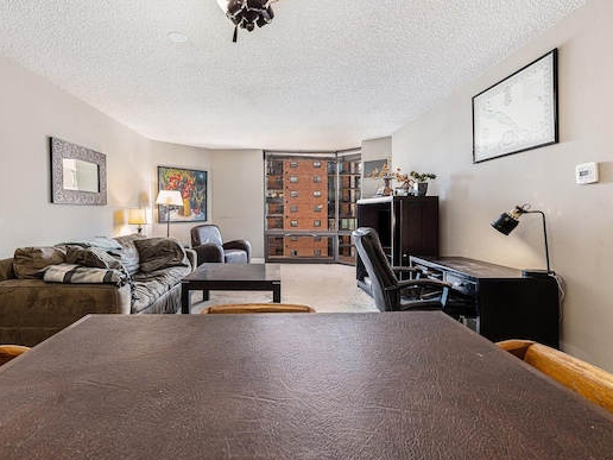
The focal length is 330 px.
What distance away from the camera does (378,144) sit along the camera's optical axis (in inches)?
241

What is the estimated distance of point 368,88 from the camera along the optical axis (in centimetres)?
350

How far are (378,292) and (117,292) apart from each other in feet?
6.28

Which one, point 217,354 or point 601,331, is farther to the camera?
point 601,331

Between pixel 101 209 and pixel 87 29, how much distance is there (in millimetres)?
2558

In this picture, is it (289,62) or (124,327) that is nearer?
(124,327)

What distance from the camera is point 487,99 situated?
3092mm

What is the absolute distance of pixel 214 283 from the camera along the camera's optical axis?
8.49ft

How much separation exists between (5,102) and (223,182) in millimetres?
4306

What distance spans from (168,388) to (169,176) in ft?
19.5

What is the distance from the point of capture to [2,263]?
246 cm

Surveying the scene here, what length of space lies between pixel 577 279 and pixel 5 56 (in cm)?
464

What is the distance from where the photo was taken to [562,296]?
237cm

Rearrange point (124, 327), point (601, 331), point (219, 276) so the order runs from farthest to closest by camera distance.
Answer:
point (219, 276) → point (601, 331) → point (124, 327)

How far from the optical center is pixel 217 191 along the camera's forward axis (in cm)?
681

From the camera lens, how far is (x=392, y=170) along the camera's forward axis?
5.64m

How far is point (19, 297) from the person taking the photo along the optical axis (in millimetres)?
2302

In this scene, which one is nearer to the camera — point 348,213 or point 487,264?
point 487,264

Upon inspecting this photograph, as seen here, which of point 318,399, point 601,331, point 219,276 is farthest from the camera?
point 219,276

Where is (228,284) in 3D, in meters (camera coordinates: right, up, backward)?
(-0.63, -0.44, -2.60)

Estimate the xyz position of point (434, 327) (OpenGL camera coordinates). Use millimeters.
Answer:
(387, -298, -1052)

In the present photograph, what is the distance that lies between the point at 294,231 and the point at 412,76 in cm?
443

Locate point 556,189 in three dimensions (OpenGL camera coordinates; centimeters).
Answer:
(172, 28, -243)
